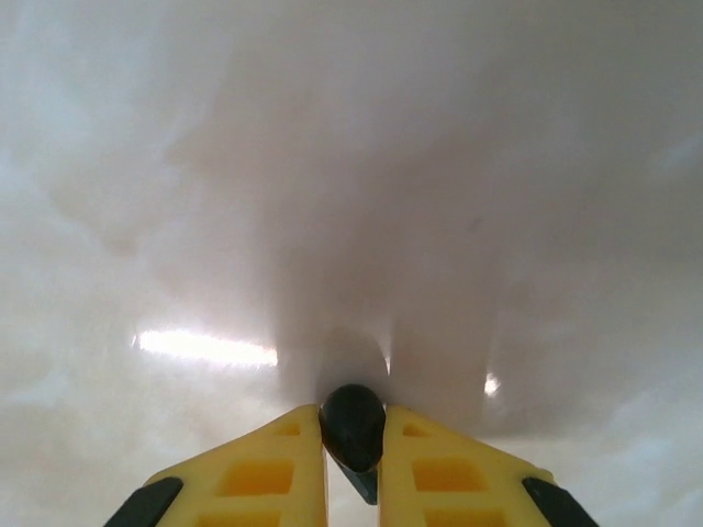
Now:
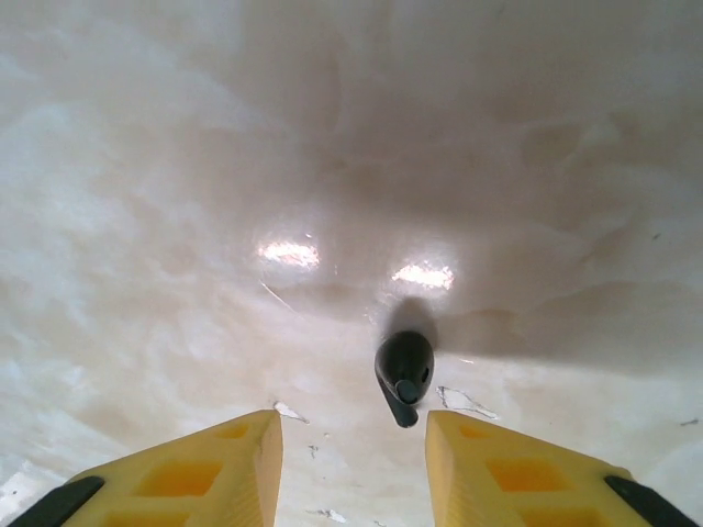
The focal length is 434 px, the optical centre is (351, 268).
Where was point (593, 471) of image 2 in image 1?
on the gripper
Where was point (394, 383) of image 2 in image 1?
moved
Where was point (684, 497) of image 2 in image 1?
out of view
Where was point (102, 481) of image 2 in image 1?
on the gripper
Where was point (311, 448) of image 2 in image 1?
out of view
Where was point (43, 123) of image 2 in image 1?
out of view
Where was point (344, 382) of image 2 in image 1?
out of view
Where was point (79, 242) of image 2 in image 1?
out of view
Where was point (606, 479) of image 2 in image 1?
on the gripper
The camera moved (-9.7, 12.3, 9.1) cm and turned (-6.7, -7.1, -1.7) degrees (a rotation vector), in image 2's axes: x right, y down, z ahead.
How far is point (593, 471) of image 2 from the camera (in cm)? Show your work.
Same point in image 1: it moves with the camera, so can't triangulate
Depth by eye: about 6.5 cm
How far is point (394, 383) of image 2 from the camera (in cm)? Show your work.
Same point in image 1: it moved, so can't triangulate
Depth by eye: about 9.7 cm
